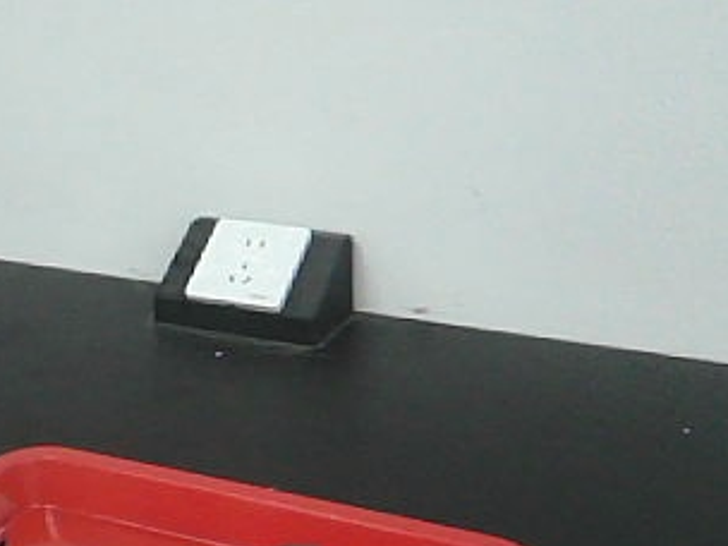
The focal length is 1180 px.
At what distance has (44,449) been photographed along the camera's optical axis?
0.693m

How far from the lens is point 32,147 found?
3.527 ft

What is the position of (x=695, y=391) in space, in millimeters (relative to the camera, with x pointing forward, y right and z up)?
(869, 235, -86)

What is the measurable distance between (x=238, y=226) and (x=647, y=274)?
1.085 feet

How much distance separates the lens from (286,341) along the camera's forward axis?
935mm

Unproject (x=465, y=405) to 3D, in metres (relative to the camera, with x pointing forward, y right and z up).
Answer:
(0.840, 0.072, -0.094)

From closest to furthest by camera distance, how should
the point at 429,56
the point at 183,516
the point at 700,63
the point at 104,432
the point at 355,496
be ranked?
the point at 183,516 < the point at 355,496 < the point at 104,432 < the point at 700,63 < the point at 429,56

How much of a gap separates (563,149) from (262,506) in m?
0.403

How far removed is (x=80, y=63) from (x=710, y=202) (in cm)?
53.1

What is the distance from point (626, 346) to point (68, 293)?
0.477 metres

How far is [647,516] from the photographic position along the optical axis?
0.703 metres

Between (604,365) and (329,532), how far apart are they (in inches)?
13.90

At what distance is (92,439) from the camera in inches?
30.57

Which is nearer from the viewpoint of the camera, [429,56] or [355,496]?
[355,496]

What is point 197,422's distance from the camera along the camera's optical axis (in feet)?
2.635

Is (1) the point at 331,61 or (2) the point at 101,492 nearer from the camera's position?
(2) the point at 101,492

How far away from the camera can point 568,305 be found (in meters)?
0.948

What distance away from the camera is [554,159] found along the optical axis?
914 mm

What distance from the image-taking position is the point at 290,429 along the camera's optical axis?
31.44 inches

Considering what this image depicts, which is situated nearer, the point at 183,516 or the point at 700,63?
the point at 183,516

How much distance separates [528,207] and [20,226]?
0.486 meters

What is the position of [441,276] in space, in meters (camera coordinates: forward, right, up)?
(0.977, 0.063, -0.003)

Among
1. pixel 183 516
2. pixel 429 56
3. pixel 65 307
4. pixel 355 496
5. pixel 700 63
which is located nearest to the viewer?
pixel 183 516
